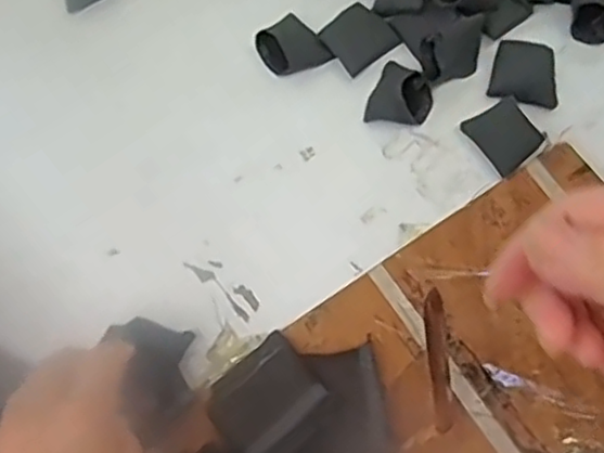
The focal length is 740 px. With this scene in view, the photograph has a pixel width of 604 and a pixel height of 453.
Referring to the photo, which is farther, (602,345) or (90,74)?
(90,74)

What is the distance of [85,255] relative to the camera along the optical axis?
17.63 inches

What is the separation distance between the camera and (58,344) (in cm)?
42.4

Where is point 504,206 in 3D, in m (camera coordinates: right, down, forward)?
(0.114, -0.011, 0.404)

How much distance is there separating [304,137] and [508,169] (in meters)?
0.12

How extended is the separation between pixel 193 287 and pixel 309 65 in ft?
0.51

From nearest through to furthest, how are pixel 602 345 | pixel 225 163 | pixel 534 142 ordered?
pixel 602 345
pixel 534 142
pixel 225 163

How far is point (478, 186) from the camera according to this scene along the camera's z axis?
0.42 meters

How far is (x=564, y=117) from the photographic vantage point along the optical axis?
431 mm

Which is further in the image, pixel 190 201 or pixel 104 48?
pixel 104 48

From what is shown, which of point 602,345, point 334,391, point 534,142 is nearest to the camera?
point 602,345

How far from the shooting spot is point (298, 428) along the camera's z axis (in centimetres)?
36.9

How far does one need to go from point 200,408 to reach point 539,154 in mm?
231

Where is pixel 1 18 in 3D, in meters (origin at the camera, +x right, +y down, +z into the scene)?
(-0.202, -0.141, 0.526)

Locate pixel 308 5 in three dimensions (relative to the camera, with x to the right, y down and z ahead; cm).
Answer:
(0.5, -14.5, 48.5)

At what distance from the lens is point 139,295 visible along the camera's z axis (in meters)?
0.43

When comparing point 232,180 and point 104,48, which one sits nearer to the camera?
point 232,180

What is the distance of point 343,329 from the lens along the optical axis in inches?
15.58

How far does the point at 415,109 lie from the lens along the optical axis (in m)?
0.44

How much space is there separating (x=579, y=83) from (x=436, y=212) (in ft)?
0.40

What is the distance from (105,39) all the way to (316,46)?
0.14 meters

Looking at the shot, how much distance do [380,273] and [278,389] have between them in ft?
0.27

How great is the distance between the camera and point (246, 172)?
1.483 ft
